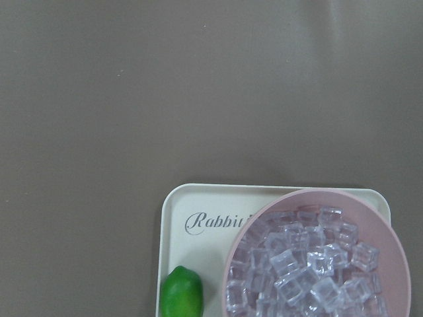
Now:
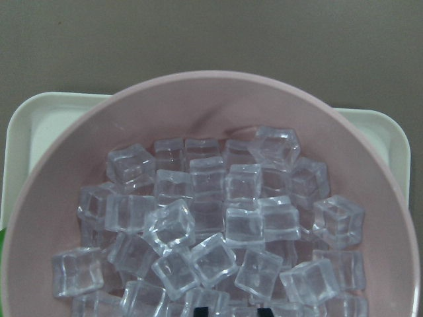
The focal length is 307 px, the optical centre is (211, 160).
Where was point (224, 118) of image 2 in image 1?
[303, 202]
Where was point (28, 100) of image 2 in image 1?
[174, 188]
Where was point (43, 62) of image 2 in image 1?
[176, 162]
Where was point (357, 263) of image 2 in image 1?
[377, 278]
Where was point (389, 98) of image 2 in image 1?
[376, 180]
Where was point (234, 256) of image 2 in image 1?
[317, 279]
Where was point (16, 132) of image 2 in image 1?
[165, 208]
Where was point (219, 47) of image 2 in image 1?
[281, 152]
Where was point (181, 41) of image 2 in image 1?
[259, 148]
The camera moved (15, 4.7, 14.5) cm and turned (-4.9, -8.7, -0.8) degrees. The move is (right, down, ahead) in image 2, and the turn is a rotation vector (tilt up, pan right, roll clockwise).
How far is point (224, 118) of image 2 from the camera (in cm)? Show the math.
In image 1: (303, 202)
Lens distortion: small
With the camera's turn undone = (303, 202) rotated by (4.9, 8.7, 0.8) degrees = (355, 179)
Parallax in x = 355 - 224 = 131 px
Pixels from centre = 355 - 211 = 144 px
Depth = (focal length * move right - pixels from centre * move ahead) / parallax = (307 * 15 - 144 * 14.5) / 131 = (4605 - 2088) / 131 = 2517 / 131 = 19.2 cm
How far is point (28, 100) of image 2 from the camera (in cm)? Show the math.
In image 1: (174, 188)
Lens distortion: small
With the camera's turn undone = (174, 188) rotated by (4.9, 8.7, 0.8) degrees = (221, 161)
Parallax in x = 221 - 28 = 193 px
Pixels from centre = 221 - 211 = 10 px
Depth = (focal length * move right - pixels from centre * move ahead) / parallax = (307 * 15 - 10 * 14.5) / 193 = (4605 - 145) / 193 = 4460 / 193 = 23.1 cm
